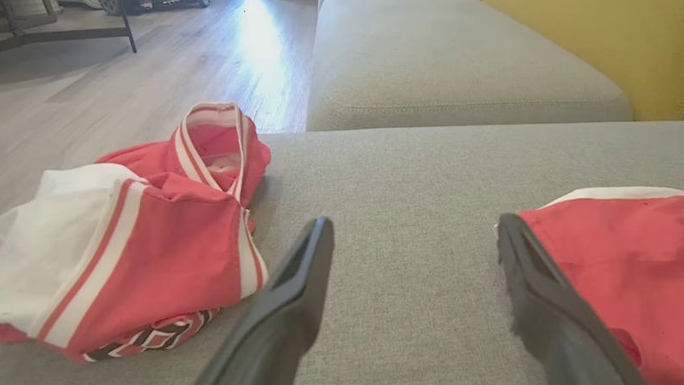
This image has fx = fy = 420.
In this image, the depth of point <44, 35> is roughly 222.4cm.
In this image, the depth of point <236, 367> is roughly 6.9cm.
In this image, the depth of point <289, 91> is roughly 169.1cm.
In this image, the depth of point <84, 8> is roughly 311.5cm.
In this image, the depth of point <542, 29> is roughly 103.1cm.
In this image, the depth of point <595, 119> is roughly 64.1cm.
